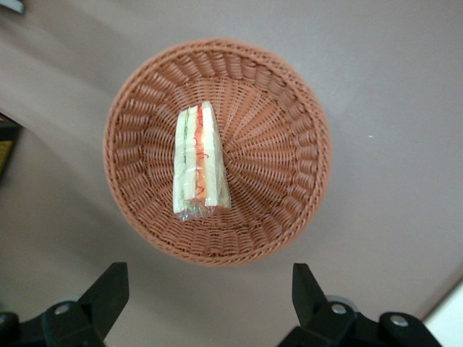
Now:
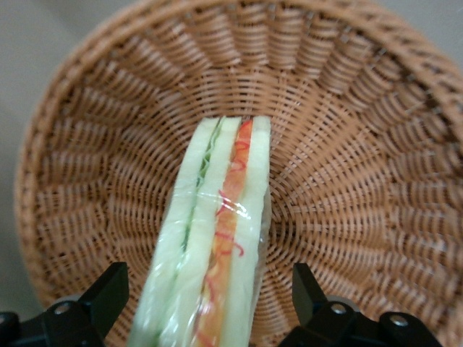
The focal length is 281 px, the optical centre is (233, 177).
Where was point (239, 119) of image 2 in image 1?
[196, 106]
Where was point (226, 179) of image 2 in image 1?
[195, 132]
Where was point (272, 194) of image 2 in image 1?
[227, 138]
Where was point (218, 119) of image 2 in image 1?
[186, 109]
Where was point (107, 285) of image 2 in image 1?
on the gripper
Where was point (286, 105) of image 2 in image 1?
[217, 92]
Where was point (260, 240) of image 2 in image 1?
[215, 151]
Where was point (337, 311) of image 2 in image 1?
on the gripper
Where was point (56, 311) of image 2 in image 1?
on the gripper
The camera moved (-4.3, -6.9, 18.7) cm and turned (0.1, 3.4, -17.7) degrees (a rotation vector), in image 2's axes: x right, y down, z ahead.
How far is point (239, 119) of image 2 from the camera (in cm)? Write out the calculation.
Same point in image 1: (196, 106)
Lens distortion: small
Without the rotation = (196, 106) rotated by (-0.1, -3.4, 17.7) degrees = (203, 96)
Shift in x = 203 − 239 = -36 px
Pixels from centre = 203 − 233 = -30 px
Depth = (focal length × move right − pixels from centre × move ahead) ÷ shift = (281 × (-4.3) − (-30) × 18.7) ÷ (-36) = (-1208.3 − (-561)) ÷ (-36) = -647.3 ÷ (-36) = 18.0 cm
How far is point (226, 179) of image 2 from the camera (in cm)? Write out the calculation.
Same point in image 1: (195, 132)
Lens distortion: small
Without the rotation = (195, 132) rotated by (-0.1, -3.4, 17.7) degrees = (194, 120)
Shift in y = 120 − 179 = -59 px
Pixels from centre = 120 − 177 = -57 px
Depth = (focal length × move down − pixels from centre × move ahead) ÷ shift = (281 × (-6.9) − (-57) × 18.7) ÷ (-59) = (-1938.9 − (-1065.9)) ÷ (-59) = -873 ÷ (-59) = 14.8 cm
